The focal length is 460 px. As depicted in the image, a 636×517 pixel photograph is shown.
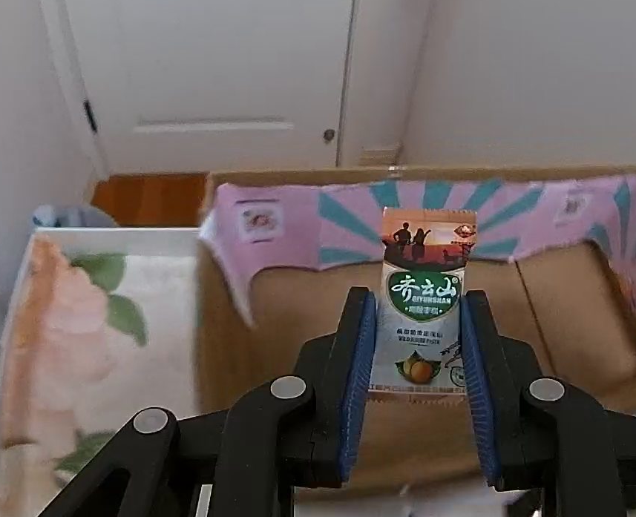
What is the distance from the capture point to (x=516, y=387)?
80 millimetres

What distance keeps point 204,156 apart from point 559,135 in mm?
1078

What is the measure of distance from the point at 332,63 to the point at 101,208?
2.717ft

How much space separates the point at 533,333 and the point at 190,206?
117.7 cm

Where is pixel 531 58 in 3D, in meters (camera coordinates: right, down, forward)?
(0.293, -0.278, 0.542)

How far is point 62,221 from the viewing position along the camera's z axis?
0.719 m

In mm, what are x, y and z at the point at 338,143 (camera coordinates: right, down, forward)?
(58, -340, 1327)

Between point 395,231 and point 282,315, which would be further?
point 282,315

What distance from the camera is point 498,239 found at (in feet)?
1.020

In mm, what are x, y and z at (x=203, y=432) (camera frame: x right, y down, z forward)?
(-23, 34, 82)

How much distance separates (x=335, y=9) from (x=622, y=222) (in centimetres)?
88.9

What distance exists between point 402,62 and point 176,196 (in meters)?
0.774

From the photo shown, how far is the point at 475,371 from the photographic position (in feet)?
0.299

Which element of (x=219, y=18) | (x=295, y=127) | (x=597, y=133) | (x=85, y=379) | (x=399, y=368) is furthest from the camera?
(x=295, y=127)

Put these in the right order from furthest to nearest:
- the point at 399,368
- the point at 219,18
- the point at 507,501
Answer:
the point at 219,18
the point at 507,501
the point at 399,368

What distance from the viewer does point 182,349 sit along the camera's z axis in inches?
12.07

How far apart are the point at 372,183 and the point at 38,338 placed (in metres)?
0.270

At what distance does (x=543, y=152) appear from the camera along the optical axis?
1.788 ft

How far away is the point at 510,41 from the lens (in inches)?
23.39

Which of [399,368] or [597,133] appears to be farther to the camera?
[597,133]

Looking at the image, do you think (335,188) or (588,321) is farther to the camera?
(588,321)

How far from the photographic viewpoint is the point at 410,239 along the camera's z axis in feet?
0.416

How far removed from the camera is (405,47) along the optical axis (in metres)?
1.057
